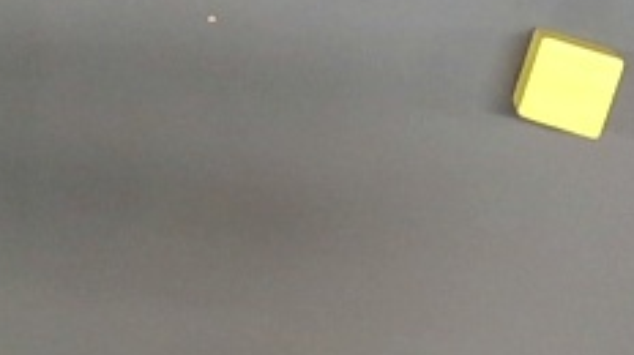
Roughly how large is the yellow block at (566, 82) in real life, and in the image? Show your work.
Real size ≈ 5.3 cm
Endpoints: (524, 69), (612, 98)
Size in pixels = √((612 − 524)² + (98 − 69)²) = 93 px
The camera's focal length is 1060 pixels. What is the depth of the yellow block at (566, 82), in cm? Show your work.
Depth = focal length × real size / size in pixels = 1060 × 5.3 / 93 = 60.4 cm
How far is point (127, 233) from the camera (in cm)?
68.2
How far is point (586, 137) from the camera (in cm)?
66.1
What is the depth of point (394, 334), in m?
0.69
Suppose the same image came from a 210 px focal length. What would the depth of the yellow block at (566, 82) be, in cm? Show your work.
Depth = focal length × real size / size in pixels = 210 × 5.3 / 93 = 12.0 cm
